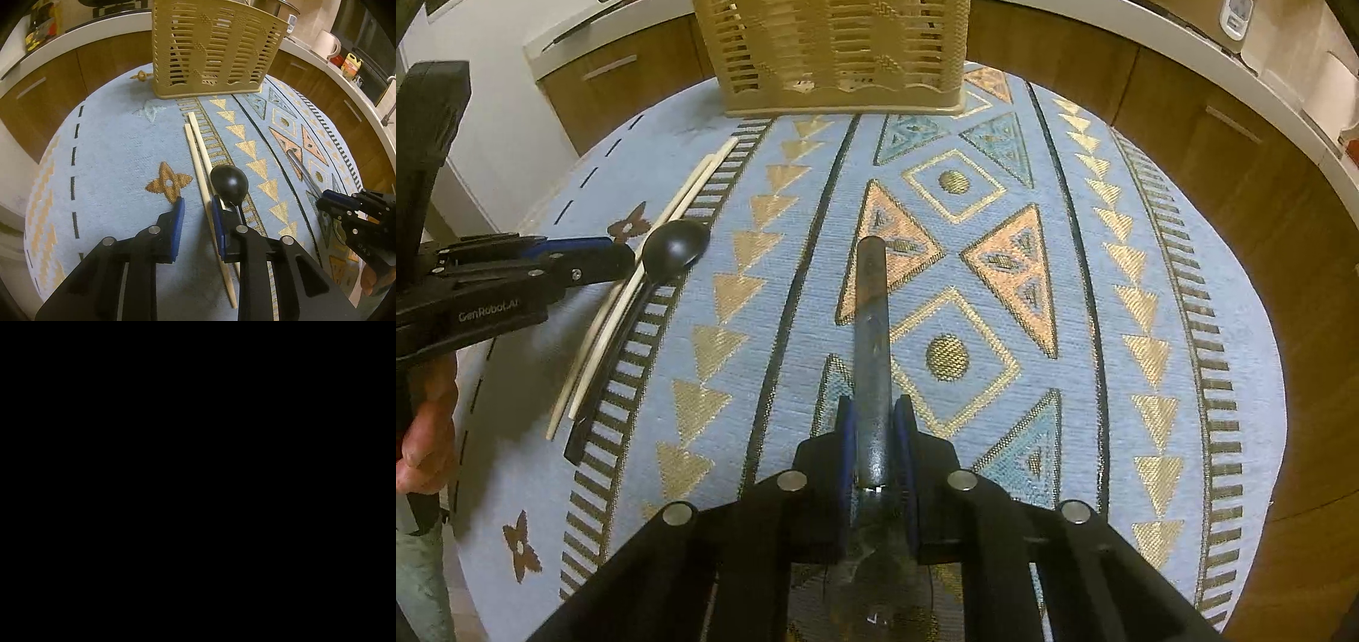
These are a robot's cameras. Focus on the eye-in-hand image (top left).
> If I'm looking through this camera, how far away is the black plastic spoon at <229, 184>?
About 13.4cm from the camera.
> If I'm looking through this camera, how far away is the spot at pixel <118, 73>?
About 32.4cm from the camera.
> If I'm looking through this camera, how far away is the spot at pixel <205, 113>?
About 19.2cm from the camera.
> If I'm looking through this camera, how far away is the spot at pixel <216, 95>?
About 21.6cm from the camera.
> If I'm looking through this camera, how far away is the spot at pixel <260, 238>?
About 6.9cm from the camera.
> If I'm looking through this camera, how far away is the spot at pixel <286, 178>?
About 16.0cm from the camera.
